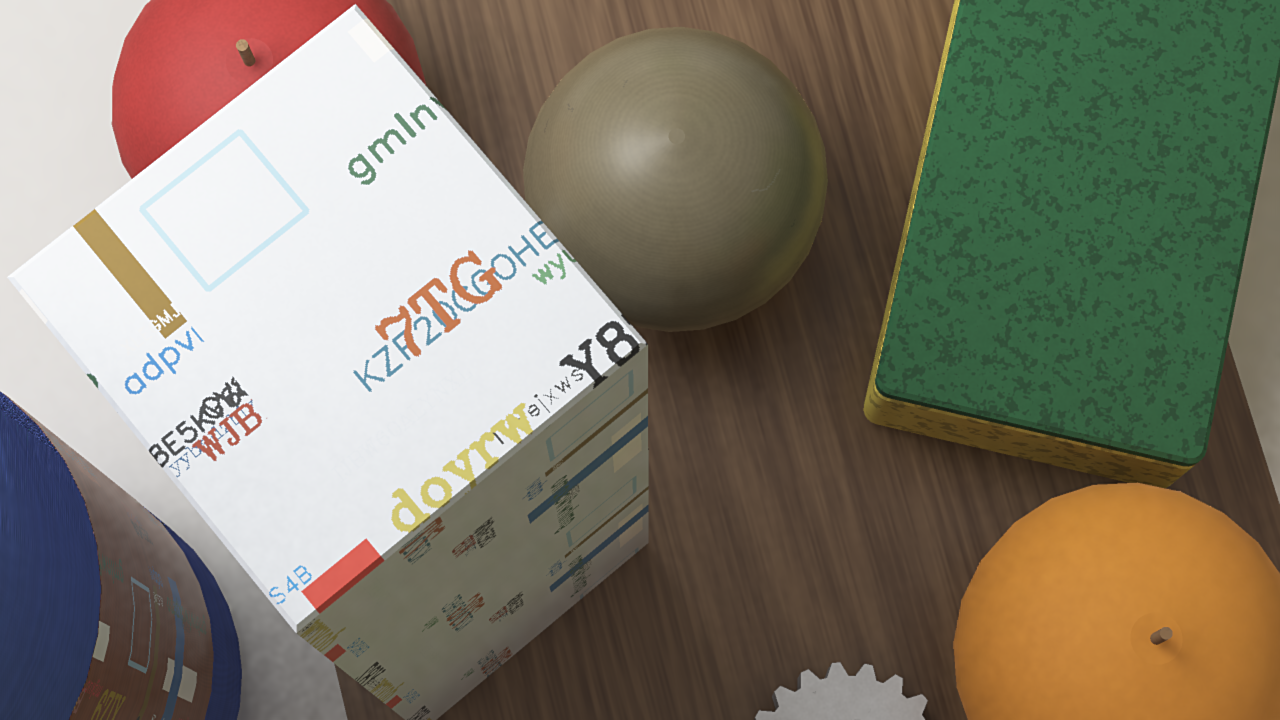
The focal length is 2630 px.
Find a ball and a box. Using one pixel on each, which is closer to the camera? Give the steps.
Ball: pixel (679, 176), depth ≈ 54.4 cm
Box: pixel (365, 369), depth ≈ 38.6 cm
Comparison: 38.6 < 54.4
Answer: box
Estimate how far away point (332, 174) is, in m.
0.392
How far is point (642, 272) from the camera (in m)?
0.553
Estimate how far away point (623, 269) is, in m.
0.554
